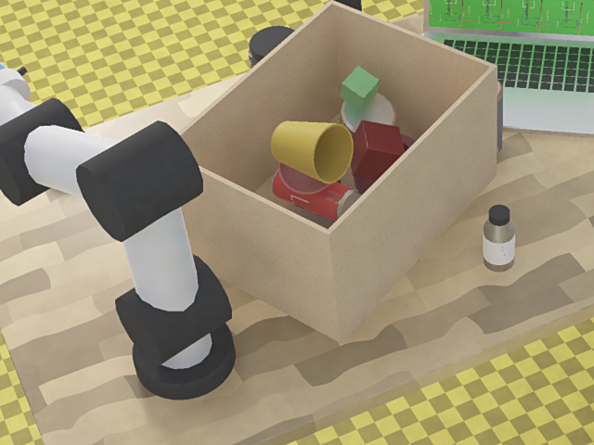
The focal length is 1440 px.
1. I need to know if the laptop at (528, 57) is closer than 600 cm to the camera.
Yes
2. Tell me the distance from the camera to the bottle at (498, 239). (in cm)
203
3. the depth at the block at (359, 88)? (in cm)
217
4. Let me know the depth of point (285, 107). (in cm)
221
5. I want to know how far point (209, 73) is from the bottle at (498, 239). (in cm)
185
